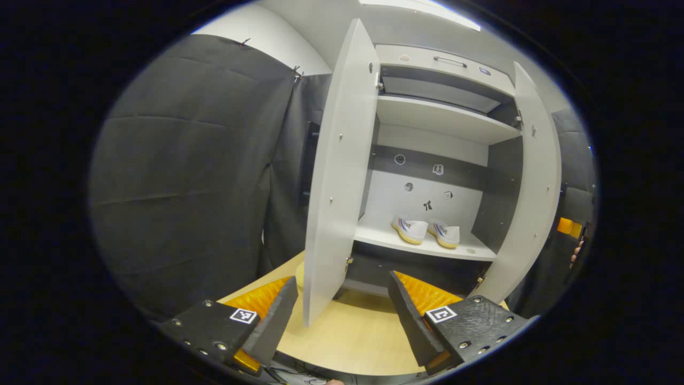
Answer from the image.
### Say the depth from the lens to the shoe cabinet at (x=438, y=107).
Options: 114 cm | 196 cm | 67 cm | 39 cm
39 cm

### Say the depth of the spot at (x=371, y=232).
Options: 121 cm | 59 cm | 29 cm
59 cm

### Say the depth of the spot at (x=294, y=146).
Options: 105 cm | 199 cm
105 cm

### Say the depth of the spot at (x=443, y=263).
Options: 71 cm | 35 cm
71 cm

